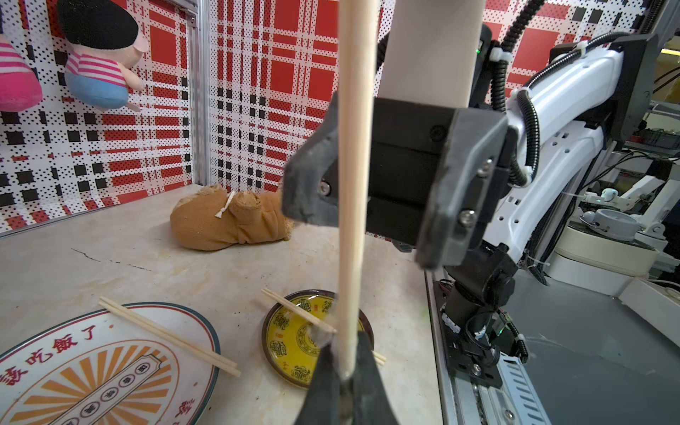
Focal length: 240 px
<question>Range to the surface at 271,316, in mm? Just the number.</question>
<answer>335</answer>
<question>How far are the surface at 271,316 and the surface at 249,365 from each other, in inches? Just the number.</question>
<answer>2.5</answer>
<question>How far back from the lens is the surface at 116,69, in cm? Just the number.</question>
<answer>43.8</answer>
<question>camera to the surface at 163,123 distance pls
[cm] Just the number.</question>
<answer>65.4</answer>
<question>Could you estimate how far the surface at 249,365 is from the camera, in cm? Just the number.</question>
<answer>28.4</answer>
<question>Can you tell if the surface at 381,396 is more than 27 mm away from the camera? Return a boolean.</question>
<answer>True</answer>
